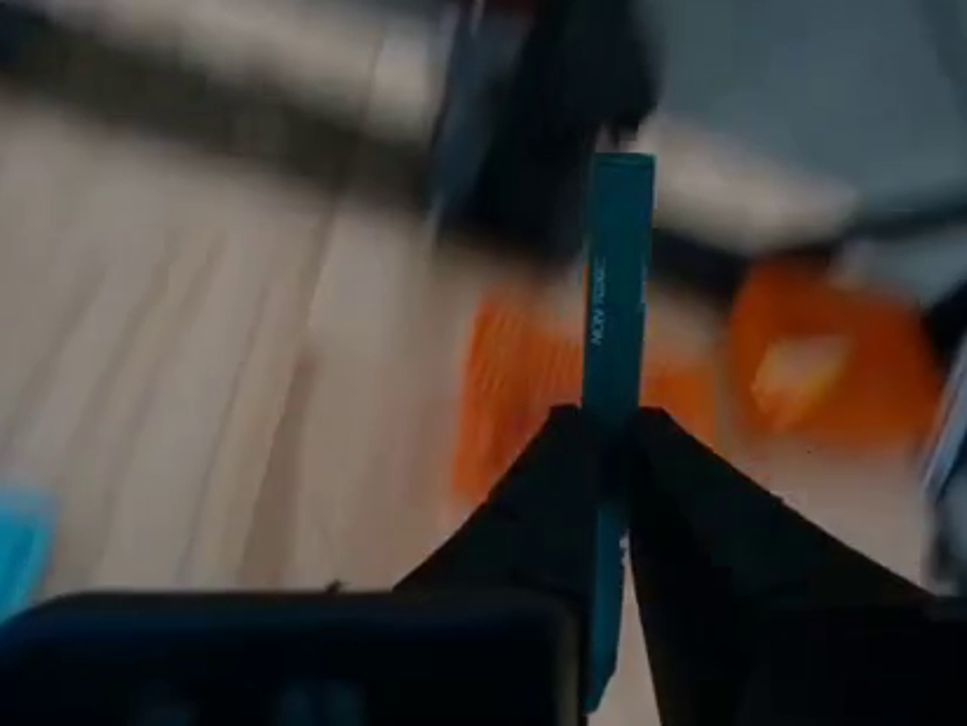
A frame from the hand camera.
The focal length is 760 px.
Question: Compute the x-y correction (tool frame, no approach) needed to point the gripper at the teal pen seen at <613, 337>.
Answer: 0.1 cm to the left, 1.8 cm up

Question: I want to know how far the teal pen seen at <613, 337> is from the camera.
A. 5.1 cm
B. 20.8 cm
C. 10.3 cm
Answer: C

